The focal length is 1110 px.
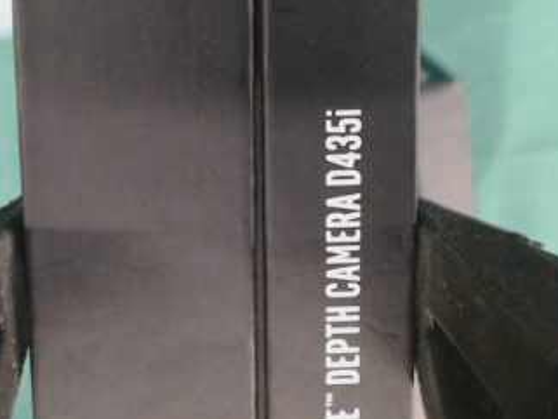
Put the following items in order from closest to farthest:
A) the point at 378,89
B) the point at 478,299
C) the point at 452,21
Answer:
1. the point at 478,299
2. the point at 378,89
3. the point at 452,21

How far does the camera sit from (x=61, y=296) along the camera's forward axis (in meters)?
0.150

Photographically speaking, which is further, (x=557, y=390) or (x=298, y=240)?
(x=298, y=240)

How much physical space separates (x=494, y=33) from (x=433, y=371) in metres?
0.370

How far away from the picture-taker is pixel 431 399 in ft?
0.477

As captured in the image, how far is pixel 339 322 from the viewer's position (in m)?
0.154

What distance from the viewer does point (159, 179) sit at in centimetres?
14.8

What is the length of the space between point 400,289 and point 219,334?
1.01 inches

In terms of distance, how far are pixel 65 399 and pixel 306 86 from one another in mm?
54

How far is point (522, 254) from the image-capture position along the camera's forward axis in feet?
0.440

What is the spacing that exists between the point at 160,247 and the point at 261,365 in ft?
0.073

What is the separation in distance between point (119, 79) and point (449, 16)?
0.359 metres

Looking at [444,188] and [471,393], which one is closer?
[471,393]

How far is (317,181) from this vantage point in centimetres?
15.0

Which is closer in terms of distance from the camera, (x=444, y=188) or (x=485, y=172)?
(x=444, y=188)

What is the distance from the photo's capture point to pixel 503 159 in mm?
521

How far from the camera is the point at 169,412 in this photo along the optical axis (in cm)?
15.5

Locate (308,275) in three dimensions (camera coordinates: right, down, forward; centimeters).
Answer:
(0.4, 0.9, 15.3)

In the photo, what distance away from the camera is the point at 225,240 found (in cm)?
15.1

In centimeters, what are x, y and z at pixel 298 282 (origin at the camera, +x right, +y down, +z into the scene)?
(0.3, 1.0, 15.3)

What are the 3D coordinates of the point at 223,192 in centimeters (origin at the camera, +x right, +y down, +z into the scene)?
(-0.7, -0.2, 14.9)

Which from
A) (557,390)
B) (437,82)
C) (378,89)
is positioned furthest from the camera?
(437,82)
